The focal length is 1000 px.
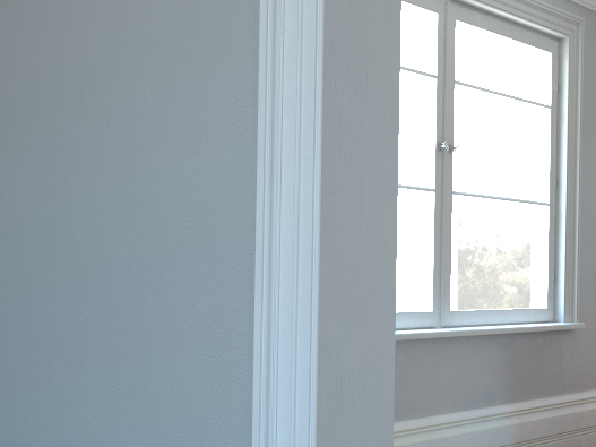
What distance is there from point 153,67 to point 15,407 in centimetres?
93

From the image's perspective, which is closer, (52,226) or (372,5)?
(372,5)

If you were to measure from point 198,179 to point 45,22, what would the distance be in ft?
2.28

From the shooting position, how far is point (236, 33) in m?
1.98

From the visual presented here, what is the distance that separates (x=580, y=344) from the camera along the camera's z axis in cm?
594

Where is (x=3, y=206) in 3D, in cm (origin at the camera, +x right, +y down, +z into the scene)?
(-74, -4, 254)

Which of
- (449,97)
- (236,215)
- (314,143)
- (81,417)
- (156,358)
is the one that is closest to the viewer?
(314,143)

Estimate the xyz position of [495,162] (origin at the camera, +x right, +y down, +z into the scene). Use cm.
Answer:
(515, -158, 2607)

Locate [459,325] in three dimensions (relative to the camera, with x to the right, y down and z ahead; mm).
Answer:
(830, 523, 5114)

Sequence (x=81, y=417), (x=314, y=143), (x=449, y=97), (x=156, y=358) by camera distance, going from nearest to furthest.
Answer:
(x=314, y=143)
(x=156, y=358)
(x=81, y=417)
(x=449, y=97)

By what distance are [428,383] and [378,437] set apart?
2977 mm

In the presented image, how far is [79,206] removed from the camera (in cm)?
232

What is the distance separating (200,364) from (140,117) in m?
0.56

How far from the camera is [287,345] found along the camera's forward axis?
1.81 m

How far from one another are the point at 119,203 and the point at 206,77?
0.37 m

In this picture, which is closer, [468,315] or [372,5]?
[372,5]

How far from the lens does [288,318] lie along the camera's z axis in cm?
181

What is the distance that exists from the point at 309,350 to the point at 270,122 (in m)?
0.42

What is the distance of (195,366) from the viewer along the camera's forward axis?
2018mm

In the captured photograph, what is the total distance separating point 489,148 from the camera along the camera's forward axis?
1033 inches

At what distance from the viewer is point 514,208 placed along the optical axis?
84.1 feet

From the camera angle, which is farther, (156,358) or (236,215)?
(156,358)

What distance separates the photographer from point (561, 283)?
5.78 m
